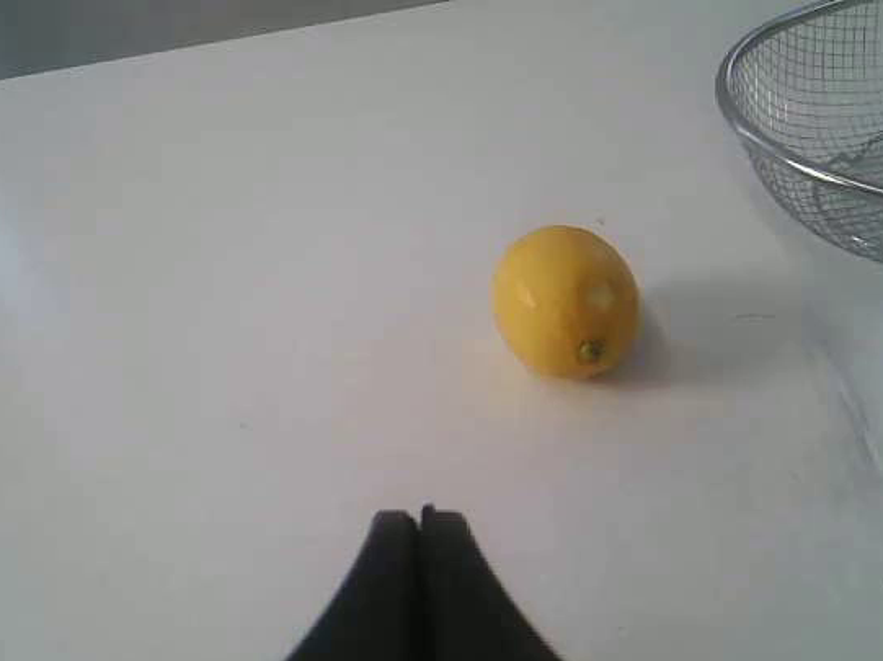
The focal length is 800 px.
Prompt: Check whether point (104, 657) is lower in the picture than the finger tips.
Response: Yes.

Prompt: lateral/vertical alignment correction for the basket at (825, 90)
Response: 8.2 inches right / 2.1 inches up.

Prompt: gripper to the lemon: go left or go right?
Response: Right.

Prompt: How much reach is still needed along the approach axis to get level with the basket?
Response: Around 13.0 inches.

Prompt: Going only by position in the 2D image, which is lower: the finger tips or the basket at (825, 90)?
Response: The finger tips.

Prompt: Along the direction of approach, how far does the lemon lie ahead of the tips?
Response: Around 6.9 inches.

